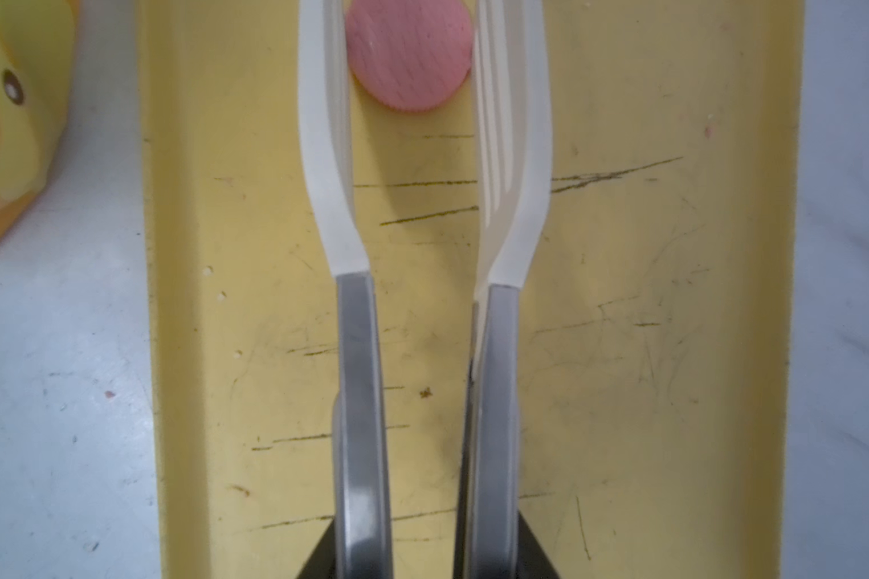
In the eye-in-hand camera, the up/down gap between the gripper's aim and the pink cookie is 0.11 meters up.
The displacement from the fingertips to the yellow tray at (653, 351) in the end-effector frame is 0.09 meters to the right, 0.01 meters up and 0.06 meters forward.
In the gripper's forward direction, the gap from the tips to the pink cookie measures 0.09 meters.
